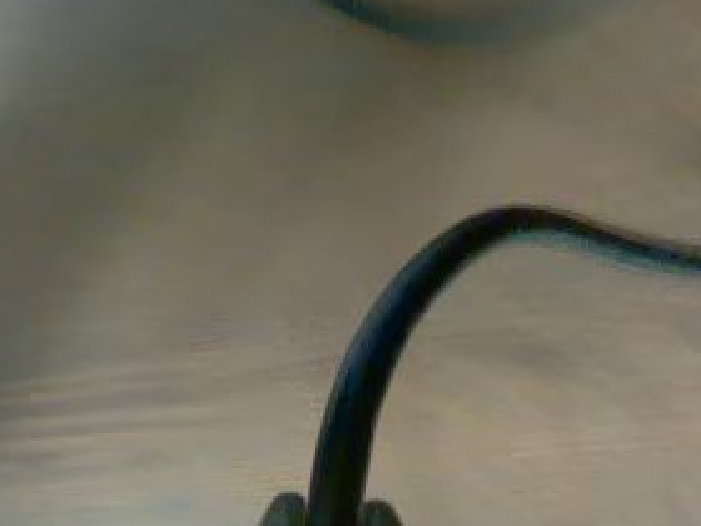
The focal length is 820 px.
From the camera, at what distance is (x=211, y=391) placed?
0.34m

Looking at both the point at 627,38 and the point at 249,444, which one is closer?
the point at 627,38

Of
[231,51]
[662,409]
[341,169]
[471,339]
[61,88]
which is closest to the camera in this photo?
[662,409]

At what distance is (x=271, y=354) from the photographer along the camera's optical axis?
1.083 ft

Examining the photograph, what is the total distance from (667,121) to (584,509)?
0.13 m

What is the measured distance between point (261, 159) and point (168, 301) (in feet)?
0.25

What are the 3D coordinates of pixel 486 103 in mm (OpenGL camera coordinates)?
(49, 58, -293)

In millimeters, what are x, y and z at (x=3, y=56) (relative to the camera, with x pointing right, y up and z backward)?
(-186, 111, -430)

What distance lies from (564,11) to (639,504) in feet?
0.55

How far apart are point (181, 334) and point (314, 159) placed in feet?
0.32

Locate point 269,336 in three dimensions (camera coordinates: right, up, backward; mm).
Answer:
(-33, -30, -331)

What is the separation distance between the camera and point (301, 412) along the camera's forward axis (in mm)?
322

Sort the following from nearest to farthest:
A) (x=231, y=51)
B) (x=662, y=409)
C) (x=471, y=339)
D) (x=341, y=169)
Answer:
(x=662, y=409) < (x=471, y=339) < (x=341, y=169) < (x=231, y=51)

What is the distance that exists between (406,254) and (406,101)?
0.06 meters

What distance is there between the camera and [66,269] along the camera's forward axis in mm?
392

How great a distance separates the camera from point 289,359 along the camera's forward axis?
32.6 centimetres

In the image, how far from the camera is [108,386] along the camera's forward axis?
0.37 metres

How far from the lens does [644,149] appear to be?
10.46 inches

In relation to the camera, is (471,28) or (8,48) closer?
(471,28)

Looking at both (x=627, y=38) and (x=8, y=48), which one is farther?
(x=8, y=48)

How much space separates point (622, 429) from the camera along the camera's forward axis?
262mm

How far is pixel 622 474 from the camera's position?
26.1 cm

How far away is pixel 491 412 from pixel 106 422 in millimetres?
184
